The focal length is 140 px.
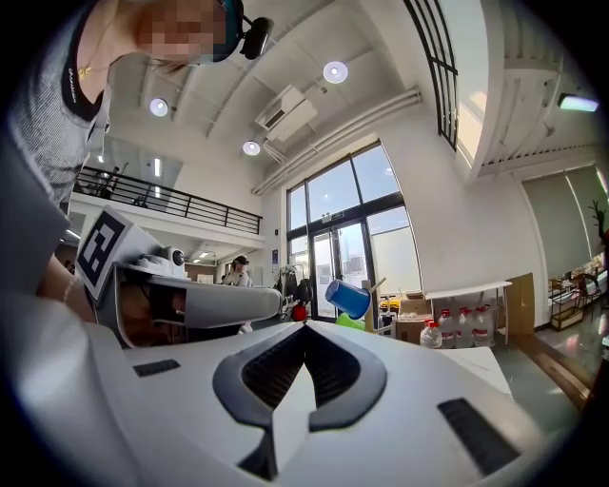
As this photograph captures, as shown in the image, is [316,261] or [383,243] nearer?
[383,243]

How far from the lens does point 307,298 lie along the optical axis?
3.299 meters

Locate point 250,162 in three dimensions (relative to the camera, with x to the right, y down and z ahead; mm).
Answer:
(-2307, -3477, 5230)

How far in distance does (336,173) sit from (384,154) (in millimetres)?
1411

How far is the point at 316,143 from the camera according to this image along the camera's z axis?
11.645 ft

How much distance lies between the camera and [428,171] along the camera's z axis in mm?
2057

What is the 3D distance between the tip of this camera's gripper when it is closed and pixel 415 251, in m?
3.036

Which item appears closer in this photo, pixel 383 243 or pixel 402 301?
pixel 402 301

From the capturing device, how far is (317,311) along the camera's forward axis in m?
3.576

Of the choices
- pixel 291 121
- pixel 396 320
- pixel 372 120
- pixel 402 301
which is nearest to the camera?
pixel 396 320

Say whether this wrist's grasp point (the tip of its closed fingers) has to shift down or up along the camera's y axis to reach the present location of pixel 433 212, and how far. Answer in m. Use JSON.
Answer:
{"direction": "up", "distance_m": 0.639}

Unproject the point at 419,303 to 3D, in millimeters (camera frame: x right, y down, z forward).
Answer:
(1651, 849, 1705)

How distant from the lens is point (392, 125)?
8.468ft

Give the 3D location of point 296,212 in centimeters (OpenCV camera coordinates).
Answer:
(-33.2, -110.2, 463.6)

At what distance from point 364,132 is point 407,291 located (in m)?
3.933

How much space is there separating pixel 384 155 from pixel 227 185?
5013mm

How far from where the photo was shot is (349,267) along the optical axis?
3.214 metres

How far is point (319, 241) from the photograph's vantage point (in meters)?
3.900

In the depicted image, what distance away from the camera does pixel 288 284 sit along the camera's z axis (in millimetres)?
3709

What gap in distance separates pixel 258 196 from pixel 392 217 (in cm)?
488.3

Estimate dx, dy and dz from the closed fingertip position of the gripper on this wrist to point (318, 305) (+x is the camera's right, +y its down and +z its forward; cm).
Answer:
(31.5, 151.2, 348.8)

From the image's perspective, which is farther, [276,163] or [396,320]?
[276,163]

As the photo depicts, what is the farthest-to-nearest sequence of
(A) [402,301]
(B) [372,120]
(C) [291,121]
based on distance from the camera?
(C) [291,121] > (B) [372,120] > (A) [402,301]

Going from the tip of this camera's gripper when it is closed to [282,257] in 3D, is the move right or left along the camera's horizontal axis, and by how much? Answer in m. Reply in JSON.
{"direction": "left", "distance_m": 0.741}

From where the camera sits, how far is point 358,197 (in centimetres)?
328.3

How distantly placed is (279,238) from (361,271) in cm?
267.7

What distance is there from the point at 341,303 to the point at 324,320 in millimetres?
3620
